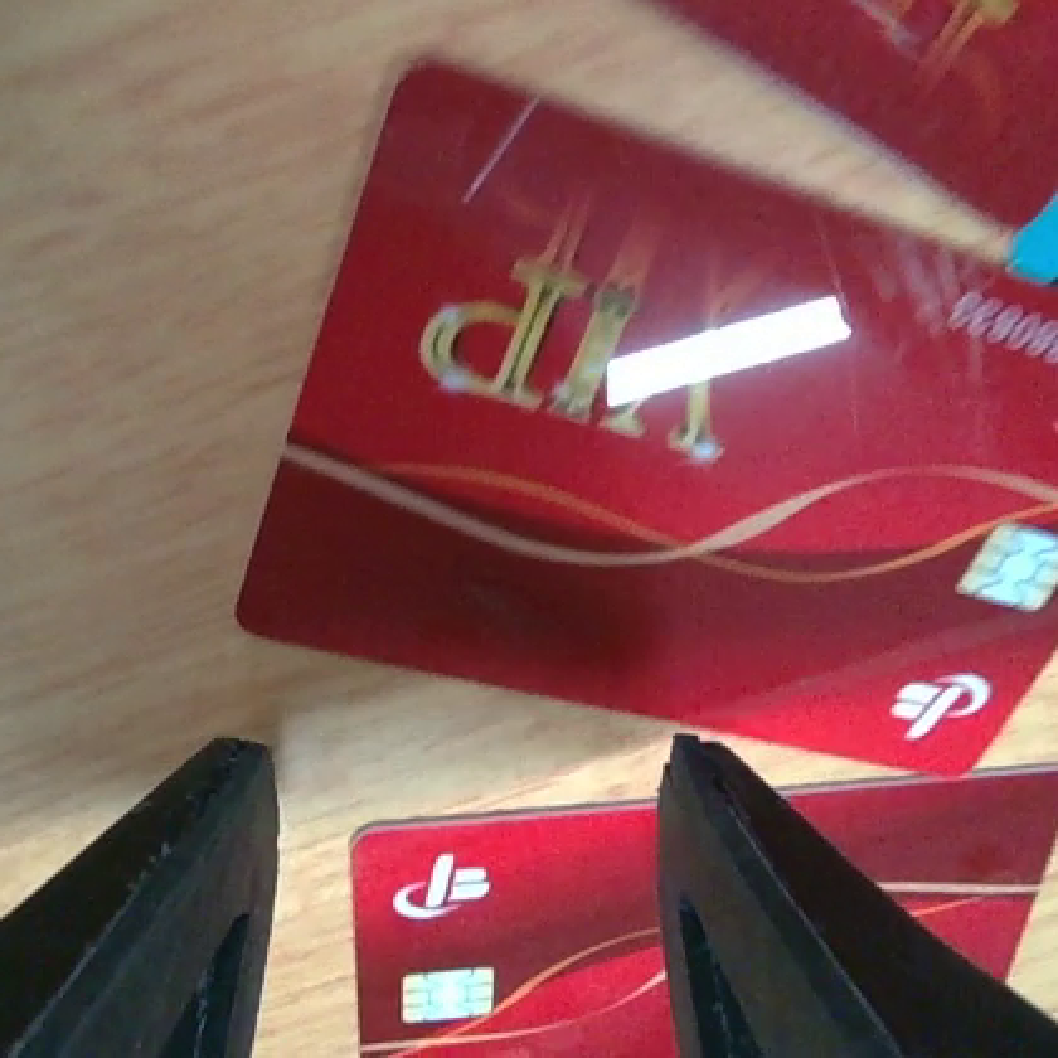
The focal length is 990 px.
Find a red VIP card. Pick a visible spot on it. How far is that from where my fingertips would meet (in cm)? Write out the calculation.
Where the fingertips would meet: at (467, 795), depth ≈ 9.5 cm
Red VIP card: at (666, 439), depth ≈ 9.0 cm
Forward = object depth - fingertip depth = 9.0 - 9.5 = -0.5 cm
Right of the fingertips ≈ 1.8 cm
Down from the fingertips ≈ -3.4 cm
Straight-line distance = √(forward² + right² + down²) = √((-0.5)² + 1.8² + (-3.4)²) = 3.9 cm
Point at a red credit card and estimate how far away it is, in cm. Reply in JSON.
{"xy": [505, 925], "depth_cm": 11.4}
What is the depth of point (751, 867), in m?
0.071
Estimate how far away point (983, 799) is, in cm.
11.5
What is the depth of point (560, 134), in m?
0.077
